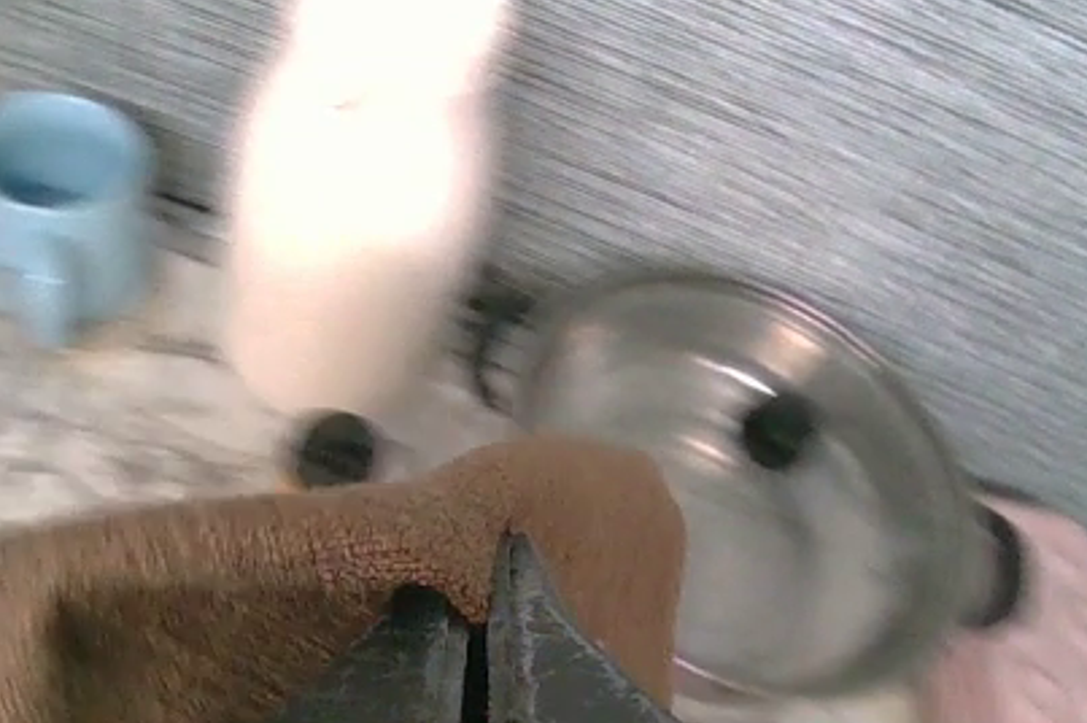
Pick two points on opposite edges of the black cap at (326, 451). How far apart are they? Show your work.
Real span: about 3.6 cm
Opposite edges: (295, 451), (376, 451)
Span in pixels = 376 - 295 = 81 px
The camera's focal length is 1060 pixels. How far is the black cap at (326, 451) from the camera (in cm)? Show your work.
Distance from the camera = focal length * real span / span in pixels = 1060 * 3.6 / 81 = 47.1 cm
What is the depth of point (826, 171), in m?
0.593
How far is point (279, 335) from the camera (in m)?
0.552
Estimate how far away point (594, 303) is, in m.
0.616
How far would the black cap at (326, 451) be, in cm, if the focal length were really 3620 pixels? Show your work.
Distance from the camera = focal length * real span / span in pixels = 3620 * 3.6 / 81 = 160.9 cm
